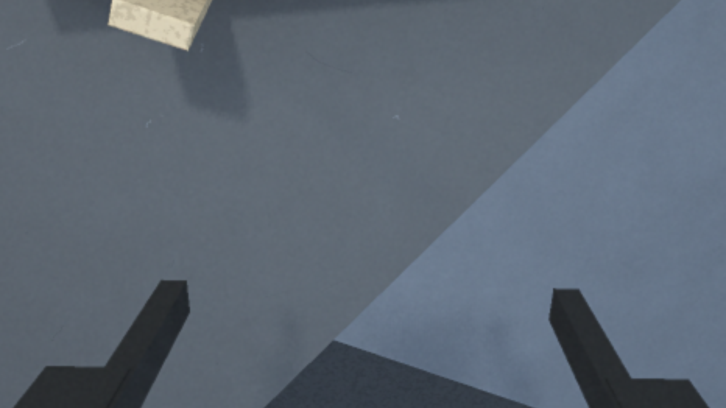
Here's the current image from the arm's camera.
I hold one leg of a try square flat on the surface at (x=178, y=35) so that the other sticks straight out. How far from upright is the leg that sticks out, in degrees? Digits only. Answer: 0
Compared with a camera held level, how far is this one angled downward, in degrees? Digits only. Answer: 53
